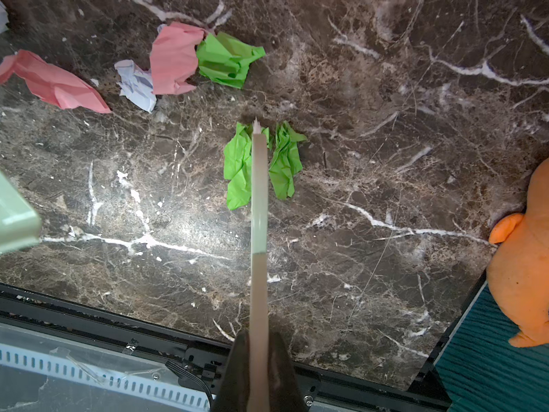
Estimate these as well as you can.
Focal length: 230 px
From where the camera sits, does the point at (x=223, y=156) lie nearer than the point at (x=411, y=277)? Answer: yes
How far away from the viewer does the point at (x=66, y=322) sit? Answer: 28.5 cm
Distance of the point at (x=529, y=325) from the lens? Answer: 29.4 cm
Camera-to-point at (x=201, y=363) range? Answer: 30.6 cm
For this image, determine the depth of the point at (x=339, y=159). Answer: 26.2 cm
